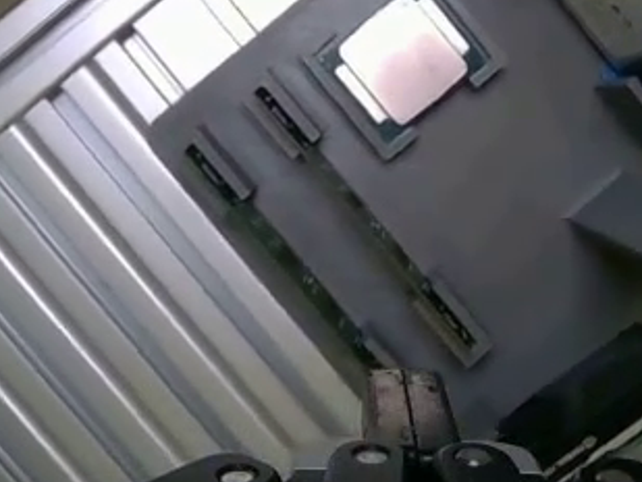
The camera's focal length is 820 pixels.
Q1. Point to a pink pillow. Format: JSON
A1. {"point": null}

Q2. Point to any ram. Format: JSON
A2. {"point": [306, 273]}

